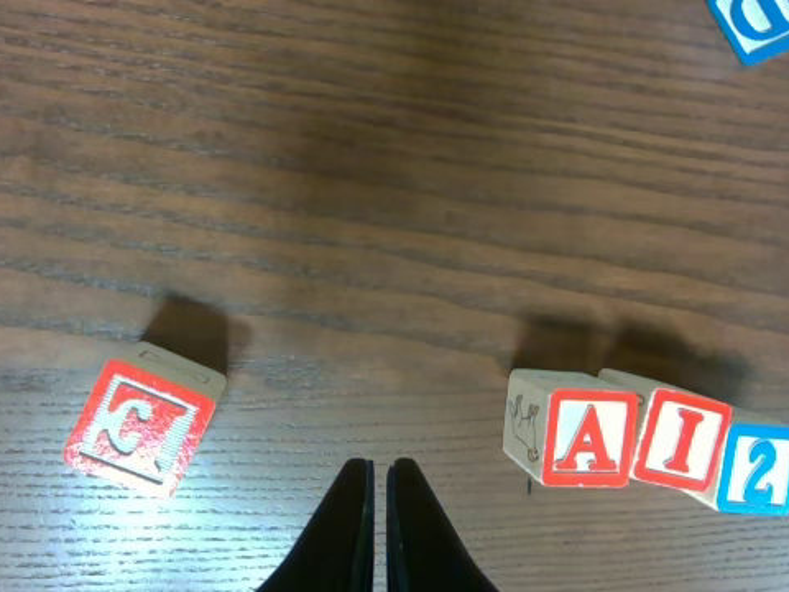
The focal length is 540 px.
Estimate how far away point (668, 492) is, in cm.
20.2
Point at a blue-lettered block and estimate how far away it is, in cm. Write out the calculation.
Position in the image: (765, 446)
Endpoints: (753, 514), (767, 426)
Span in the image = √((767 − 753)² + (514 − 426)²) = 89 px
Actual span ≈ 2.9 cm
Depth = focal length × actual span / span in the image = 540 × 2.9 / 89 = 17.6 cm
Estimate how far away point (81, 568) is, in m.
0.17
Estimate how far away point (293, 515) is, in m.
0.18
